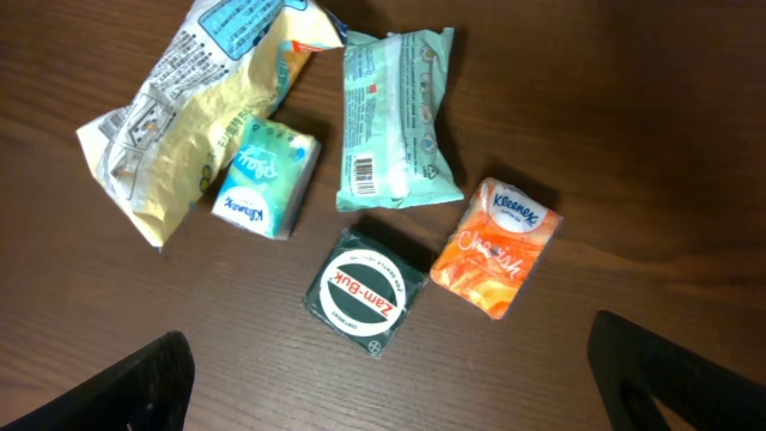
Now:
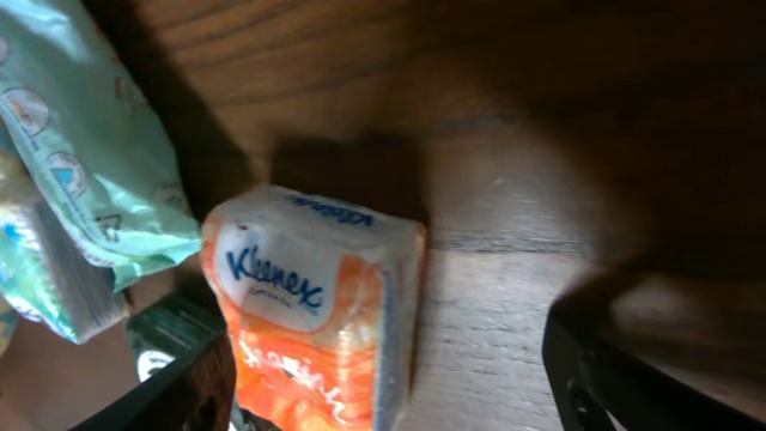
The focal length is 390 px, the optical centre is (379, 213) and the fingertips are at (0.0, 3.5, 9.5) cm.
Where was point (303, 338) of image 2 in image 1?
[516, 235]
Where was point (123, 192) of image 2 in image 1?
[443, 161]
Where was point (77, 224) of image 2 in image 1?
[409, 164]
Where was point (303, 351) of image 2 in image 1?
[509, 242]
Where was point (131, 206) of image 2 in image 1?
[444, 167]
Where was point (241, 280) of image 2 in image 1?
[498, 206]
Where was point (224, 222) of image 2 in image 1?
[497, 183]
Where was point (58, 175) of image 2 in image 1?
[420, 142]
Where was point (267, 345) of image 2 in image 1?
[487, 238]
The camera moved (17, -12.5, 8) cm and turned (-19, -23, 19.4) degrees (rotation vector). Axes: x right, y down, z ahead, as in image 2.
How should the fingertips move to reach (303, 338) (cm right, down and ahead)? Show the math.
Same point in image 1: (516, 235)
Lens distortion: small
With the camera's turn undone = (516, 235) rotated by (19, 23, -19.4) degrees = (724, -8)
Shift in x = 724 - 303 = 421 px
Pixels from centre = 724 - 379 = 345 px
Depth = (focal length · move right - pixels from centre · move ahead) / shift = (390 · 17 - 345 · 8) / 421 = (6630 - 2760) / 421 = 3870 / 421 = 9.2 cm
Right of the camera = (x - centre x) · depth / focal length = (303 - 379) · 9.2 / 390 = -1.8 cm
Down from the camera = (y - centre y) · depth / focal length = (338 - 213) · 9.2 / 390 = 2.9 cm
Offset = (right, down, depth) - fingertips = (-1.8, 2.9, 9.2) - (0.0, 3.5, 9.5) = (-1.8, -0.6, -0.3) cm
If I closed now, would that point be between the fingertips? yes
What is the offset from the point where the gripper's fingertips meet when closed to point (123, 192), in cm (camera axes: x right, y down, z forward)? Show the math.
Same point in image 1: (443, 161)
Lens distortion: small
With the camera's turn undone = (443, 161) rotated by (19, 23, -19.4) degrees = (589, -61)
Shift in x = 589 - 123 = 466 px
Pixels from centre = 589 - 379 = 210 px
Depth = (focal length · move right - pixels from centre · move ahead) / shift = (390 · 17 - 210 · 8) / 466 = (6630 - 1680) / 466 = 4950 / 466 = 10.6 cm
Right of the camera = (x - centre x) · depth / focal length = (123 - 379) · 10.6 / 390 = -7.0 cm
Down from the camera = (y - centre y) · depth / focal length = (192 - 213) · 10.6 / 390 = -0.6 cm
Offset = (right, down, depth) - fingertips = (-7.0, -0.6, 10.6) - (0.0, 3.5, 9.5) = (-7.0, -4.1, 1.1) cm
If I closed now, would that point be between the fingertips? no
